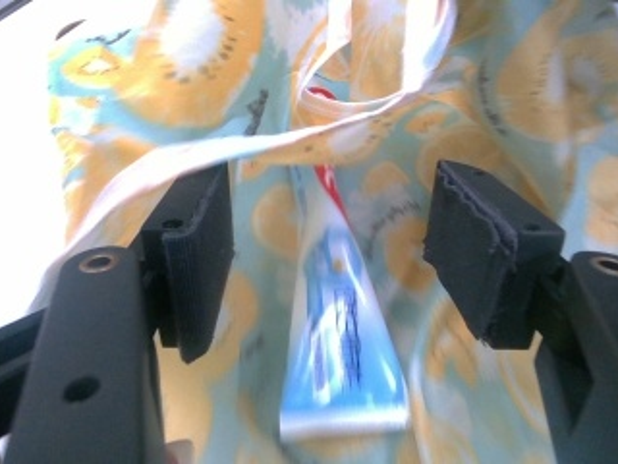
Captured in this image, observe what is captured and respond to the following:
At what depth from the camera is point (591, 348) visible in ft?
0.209

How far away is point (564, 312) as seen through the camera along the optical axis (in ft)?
0.242

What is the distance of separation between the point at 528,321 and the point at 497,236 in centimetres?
1.9

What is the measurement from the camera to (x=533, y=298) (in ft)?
0.275

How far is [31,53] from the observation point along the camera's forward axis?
35.6 cm

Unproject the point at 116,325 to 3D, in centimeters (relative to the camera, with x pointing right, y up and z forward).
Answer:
(-3.0, -1.5, 6.5)

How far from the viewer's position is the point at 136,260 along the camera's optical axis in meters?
0.078

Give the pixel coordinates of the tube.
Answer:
(342, 327)

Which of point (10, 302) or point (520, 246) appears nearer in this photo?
point (520, 246)

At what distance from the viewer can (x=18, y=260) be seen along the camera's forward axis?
0.242 m

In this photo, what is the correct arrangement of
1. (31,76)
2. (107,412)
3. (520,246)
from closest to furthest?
(107,412), (520,246), (31,76)

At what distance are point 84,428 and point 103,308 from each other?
0.078ft

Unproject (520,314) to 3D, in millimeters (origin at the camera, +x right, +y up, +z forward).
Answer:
(44, -17, 87)

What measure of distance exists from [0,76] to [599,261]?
0.427 metres

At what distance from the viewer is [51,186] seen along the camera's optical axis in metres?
0.268

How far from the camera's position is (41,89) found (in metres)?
0.315

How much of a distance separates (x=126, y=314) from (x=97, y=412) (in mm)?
19

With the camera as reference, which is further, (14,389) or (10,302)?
(10,302)
